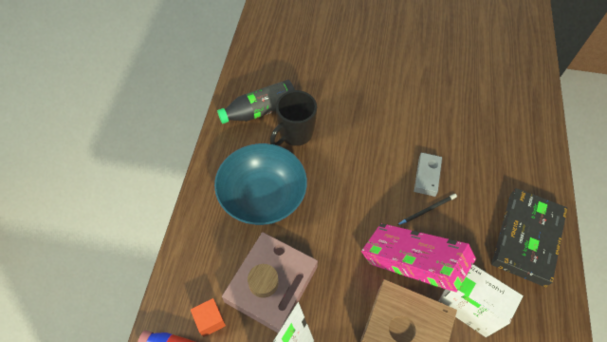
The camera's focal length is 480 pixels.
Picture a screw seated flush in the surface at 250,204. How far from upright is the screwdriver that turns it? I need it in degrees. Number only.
3
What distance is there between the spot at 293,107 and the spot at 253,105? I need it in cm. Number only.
8
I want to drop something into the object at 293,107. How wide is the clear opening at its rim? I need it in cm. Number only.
7
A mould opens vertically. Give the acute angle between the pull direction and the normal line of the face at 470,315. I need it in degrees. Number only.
90
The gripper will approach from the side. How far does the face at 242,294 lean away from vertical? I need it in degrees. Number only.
90
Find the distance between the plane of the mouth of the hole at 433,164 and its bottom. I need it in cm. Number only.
1
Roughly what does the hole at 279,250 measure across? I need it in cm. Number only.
2
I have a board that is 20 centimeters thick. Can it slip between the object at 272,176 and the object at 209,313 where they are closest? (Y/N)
N
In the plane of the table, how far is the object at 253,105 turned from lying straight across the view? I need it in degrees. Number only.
25
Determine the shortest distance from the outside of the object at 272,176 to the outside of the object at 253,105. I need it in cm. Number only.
8
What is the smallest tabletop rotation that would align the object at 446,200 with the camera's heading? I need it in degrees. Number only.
61
